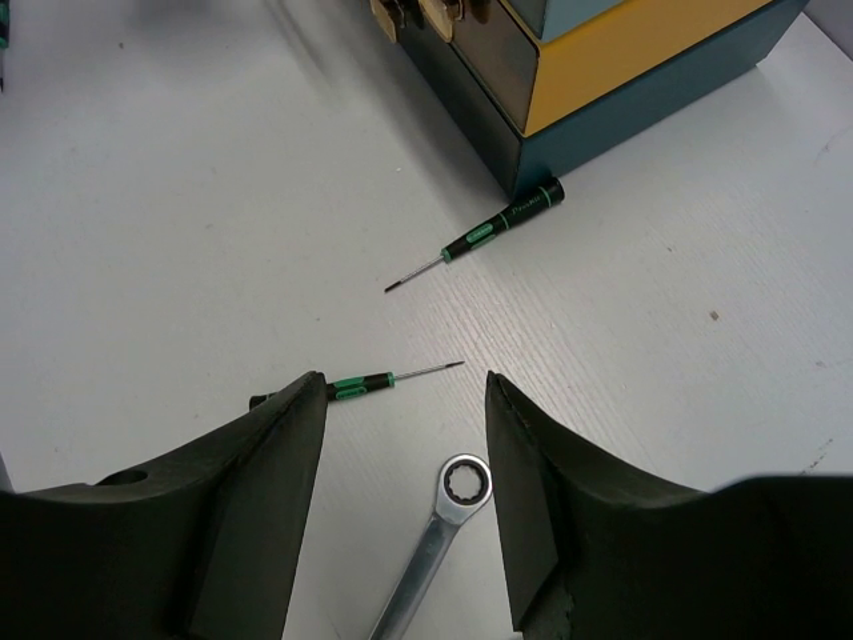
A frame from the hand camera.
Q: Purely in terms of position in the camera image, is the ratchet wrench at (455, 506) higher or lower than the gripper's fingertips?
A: lower
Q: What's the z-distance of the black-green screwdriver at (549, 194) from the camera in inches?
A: approximately 14.8 inches
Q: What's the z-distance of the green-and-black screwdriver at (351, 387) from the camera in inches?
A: approximately 13.9 inches
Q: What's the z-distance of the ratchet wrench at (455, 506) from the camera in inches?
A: approximately 13.3 inches
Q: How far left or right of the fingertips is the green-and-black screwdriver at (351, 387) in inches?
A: left by 1.8 inches
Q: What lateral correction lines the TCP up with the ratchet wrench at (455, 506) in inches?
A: right by 1.0 inches
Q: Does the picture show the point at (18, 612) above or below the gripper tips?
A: below
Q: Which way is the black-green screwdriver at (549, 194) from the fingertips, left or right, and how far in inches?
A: right by 3.7 inches
